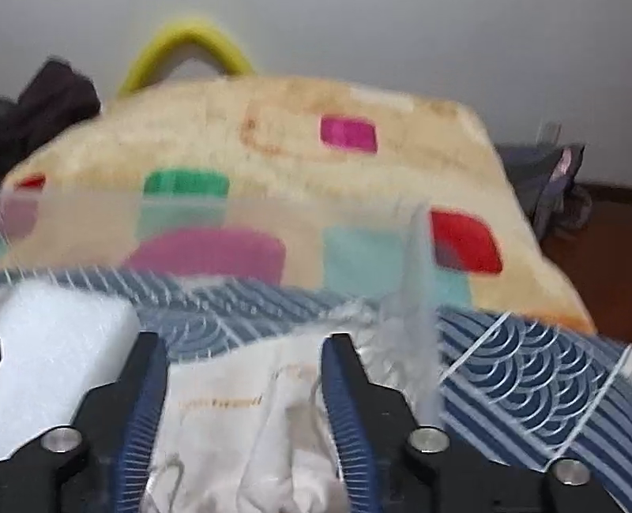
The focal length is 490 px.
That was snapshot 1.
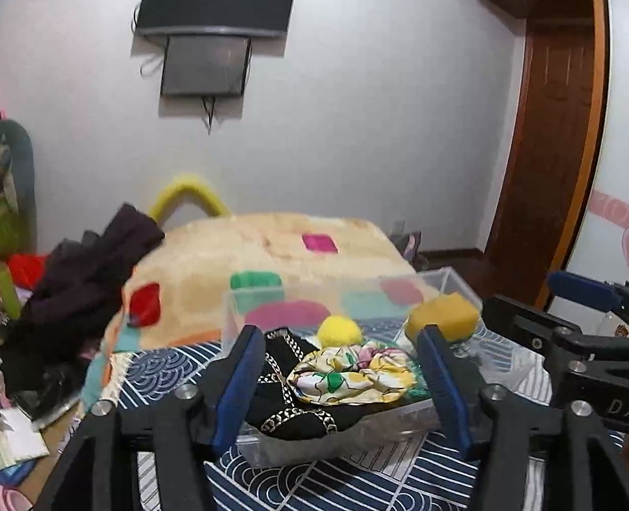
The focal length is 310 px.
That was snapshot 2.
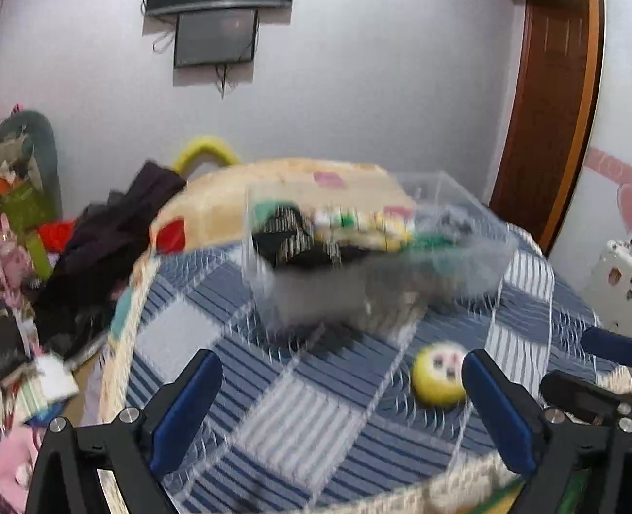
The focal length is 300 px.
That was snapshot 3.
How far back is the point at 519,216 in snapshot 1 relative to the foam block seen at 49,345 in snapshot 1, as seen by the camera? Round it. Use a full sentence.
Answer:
The point at 519,216 in snapshot 1 is more remote from the camera than the foam block seen at 49,345 in snapshot 1 by 0.44 m.
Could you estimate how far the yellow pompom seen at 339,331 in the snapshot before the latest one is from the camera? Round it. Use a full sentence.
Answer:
The distance from the camera to the yellow pompom seen at 339,331 in the snapshot before the latest one is 0.30 m.
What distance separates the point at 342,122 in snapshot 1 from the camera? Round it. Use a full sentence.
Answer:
The distance from the camera to the point at 342,122 in snapshot 1 is 0.74 m.
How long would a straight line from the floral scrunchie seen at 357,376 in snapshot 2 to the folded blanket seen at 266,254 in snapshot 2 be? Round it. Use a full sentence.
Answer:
Measured point to point, the floral scrunchie seen at 357,376 in snapshot 2 and the folded blanket seen at 266,254 in snapshot 2 are 0.54 m apart.
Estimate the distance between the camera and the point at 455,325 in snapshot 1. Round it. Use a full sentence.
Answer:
From the lens, the point at 455,325 in snapshot 1 is about 0.27 m away.
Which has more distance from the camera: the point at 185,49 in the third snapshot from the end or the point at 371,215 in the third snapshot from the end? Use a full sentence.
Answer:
Comparing the point at 185,49 in the third snapshot from the end and the point at 371,215 in the third snapshot from the end, the more distant object is the point at 185,49 in the third snapshot from the end.
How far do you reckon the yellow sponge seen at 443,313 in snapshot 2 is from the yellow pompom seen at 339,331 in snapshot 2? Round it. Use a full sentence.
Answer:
The vector from the yellow sponge seen at 443,313 in snapshot 2 to the yellow pompom seen at 339,331 in snapshot 2 has a length of 0.10 m.
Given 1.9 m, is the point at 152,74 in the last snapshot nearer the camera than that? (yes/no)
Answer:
Yes.
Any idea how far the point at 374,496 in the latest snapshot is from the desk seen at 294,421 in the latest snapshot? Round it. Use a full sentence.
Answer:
The distance of the point at 374,496 in the latest snapshot from the desk seen at 294,421 in the latest snapshot is about 0.08 m.
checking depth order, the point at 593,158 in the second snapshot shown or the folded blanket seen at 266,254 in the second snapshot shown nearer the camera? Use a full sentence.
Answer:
Comparing the point at 593,158 in the second snapshot shown and the folded blanket seen at 266,254 in the second snapshot shown, the smaller distance from the camera belongs to the folded blanket seen at 266,254 in the second snapshot shown.
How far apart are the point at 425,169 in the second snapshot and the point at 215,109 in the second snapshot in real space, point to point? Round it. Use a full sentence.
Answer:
The segment joining the point at 425,169 in the second snapshot and the point at 215,109 in the second snapshot has a length of 1.29 m.
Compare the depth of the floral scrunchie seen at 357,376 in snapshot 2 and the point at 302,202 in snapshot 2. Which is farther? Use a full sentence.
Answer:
Ranking the floral scrunchie seen at 357,376 in snapshot 2 and the point at 302,202 in snapshot 2 by depth, the farther comes out as the point at 302,202 in snapshot 2.
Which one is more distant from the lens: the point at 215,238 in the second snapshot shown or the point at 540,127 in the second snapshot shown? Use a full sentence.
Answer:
Of the point at 215,238 in the second snapshot shown and the point at 540,127 in the second snapshot shown, the more distant from the viewpoint is the point at 540,127 in the second snapshot shown.
